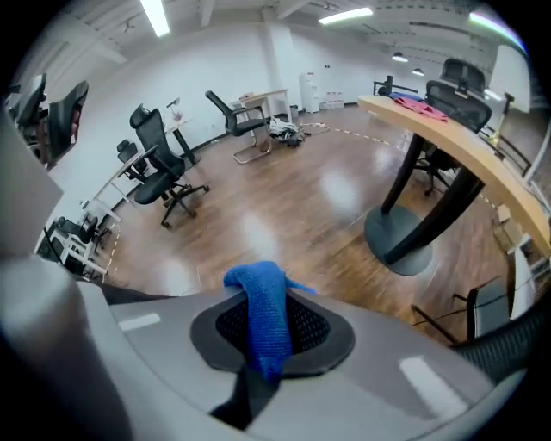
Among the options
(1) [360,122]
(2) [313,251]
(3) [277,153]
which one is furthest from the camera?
(1) [360,122]

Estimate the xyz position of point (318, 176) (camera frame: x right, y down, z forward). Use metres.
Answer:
(0.406, -0.395, 1.194)

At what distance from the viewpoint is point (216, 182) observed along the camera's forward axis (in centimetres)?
148.0

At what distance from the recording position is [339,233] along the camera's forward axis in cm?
80.7

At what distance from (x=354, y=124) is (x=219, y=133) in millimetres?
2993

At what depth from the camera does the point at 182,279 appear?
796 mm

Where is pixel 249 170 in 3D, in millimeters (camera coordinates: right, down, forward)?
(-333, -561, 1489)

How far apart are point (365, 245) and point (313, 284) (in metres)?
0.41

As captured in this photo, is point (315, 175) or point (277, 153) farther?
point (277, 153)

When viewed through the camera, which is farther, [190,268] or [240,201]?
[240,201]

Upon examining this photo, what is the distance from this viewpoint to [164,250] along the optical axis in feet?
3.26

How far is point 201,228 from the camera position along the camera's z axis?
106.1 cm

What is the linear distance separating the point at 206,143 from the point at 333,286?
3.57 m

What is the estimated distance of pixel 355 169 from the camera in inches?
46.29

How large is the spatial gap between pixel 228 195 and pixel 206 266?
713mm

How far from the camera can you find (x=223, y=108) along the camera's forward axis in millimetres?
1137

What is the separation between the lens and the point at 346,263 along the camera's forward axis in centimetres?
68.6

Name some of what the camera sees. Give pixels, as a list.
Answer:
- blue cloth (261, 311)
